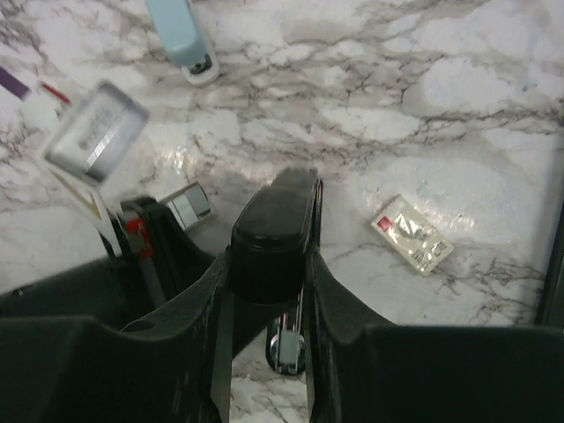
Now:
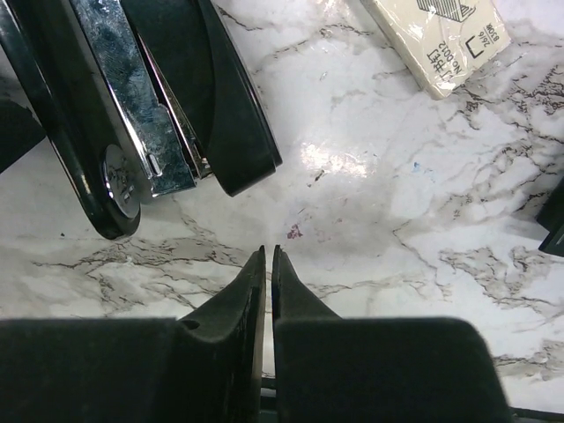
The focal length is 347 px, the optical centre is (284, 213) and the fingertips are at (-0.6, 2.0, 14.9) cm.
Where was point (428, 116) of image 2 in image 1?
[426, 287]
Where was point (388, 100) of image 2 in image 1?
[399, 278]
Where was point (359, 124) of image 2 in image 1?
[385, 291]
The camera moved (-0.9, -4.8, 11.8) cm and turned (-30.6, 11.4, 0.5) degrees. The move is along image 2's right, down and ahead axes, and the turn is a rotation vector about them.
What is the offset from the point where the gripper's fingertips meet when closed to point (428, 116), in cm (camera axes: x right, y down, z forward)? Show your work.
In image 1: (426, 287)
Lens distortion: small
Corrected for the turn = (426, 287) rotated by (30.6, -11.4, -0.5) degrees = (352, 96)
Shift in x = 352 - 428 = -76 px
Pixels from centre = 352 - 284 = 68 px
Depth = (focal length × move right - pixels from centre × move ahead) / shift = (347 × (-0.9) - 68 × 11.8) / (-76) = (-312.3 - 802.4) / (-76) = -1114.7 / (-76) = 14.7 cm
Right of the camera = (x - centre x) × depth / focal length = (428 - 284) × 14.7 / 347 = 6.1 cm
Down from the camera = (y - centre y) × depth / focal length = (116 - 213) × 14.7 / 347 = -4.1 cm
From the fingertips = (right, down, depth) - fingertips = (6.1, -4.1, 14.7) - (-0.6, 2.0, 14.9) = (6.7, -6.1, -0.2) cm
Would the fingertips close on that exact spot? no
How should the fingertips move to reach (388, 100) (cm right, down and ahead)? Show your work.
In image 1: (399, 278)
Lens distortion: small
Corrected for the turn = (399, 278) rotated by (30.6, -11.4, -0.5) degrees = (328, 87)
Shift in x = 328 - 388 = -60 px
Pixels from centre = 328 - 284 = 44 px
Depth = (focal length × move right - pixels from centre × move ahead) / shift = (347 × (-0.9) - 44 × 11.8) / (-60) = (-312.3 - 519.2) / (-60) = -831.5 / (-60) = 13.9 cm
Right of the camera = (x - centre x) × depth / focal length = (388 - 284) × 13.9 / 347 = 4.2 cm
Down from the camera = (y - centre y) × depth / focal length = (100 - 213) × 13.9 / 347 = -4.5 cm
From the fingertips = (right, down, depth) - fingertips = (4.2, -4.5, 13.9) - (-0.6, 2.0, 14.9) = (4.8, -6.5, -1.0) cm
Would the fingertips close on that exact spot? no
